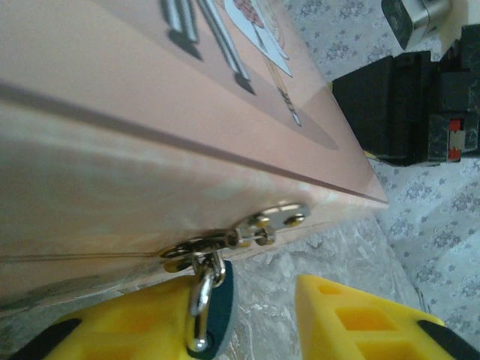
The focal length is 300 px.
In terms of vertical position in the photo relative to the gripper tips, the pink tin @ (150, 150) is further up.
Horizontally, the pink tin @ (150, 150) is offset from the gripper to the left.
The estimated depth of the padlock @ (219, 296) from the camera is 0.09 m.
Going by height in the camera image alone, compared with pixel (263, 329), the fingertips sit higher.
